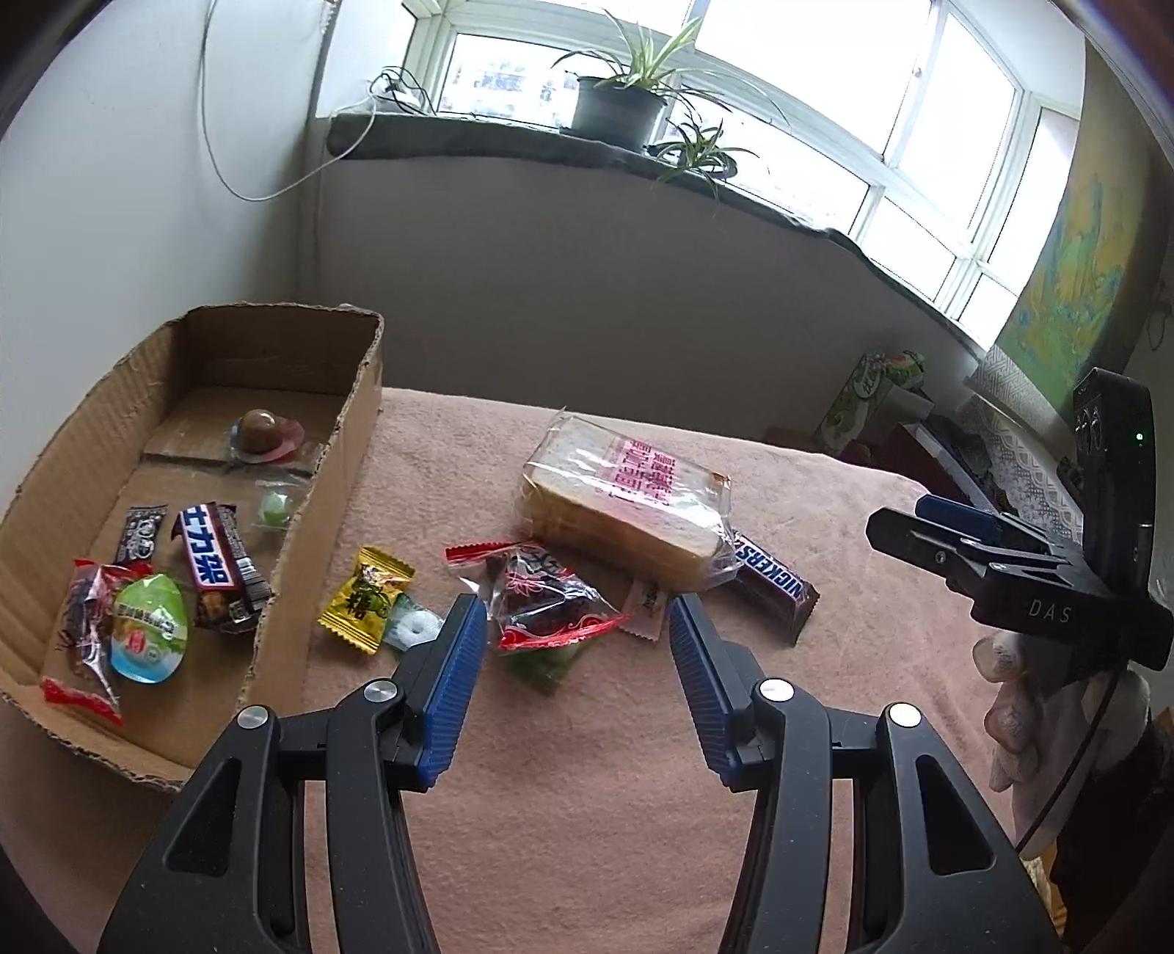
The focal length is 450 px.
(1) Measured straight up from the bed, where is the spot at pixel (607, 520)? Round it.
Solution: It's 3 cm up.
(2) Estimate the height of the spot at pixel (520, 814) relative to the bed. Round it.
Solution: Its height is 0 cm.
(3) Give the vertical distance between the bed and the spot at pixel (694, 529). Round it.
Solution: Its height is 4 cm.
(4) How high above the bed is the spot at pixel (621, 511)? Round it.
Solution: It's 4 cm up.
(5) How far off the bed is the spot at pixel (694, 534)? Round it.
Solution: Its height is 4 cm.
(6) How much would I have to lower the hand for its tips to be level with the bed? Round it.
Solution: The drop is 7 cm.
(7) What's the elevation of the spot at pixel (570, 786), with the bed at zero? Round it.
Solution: Its height is 0 cm.
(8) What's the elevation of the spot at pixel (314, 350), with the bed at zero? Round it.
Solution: Its height is 4 cm.
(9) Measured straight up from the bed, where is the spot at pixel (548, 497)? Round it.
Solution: Its height is 4 cm.
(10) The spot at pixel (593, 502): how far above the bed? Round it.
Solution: It's 4 cm up.
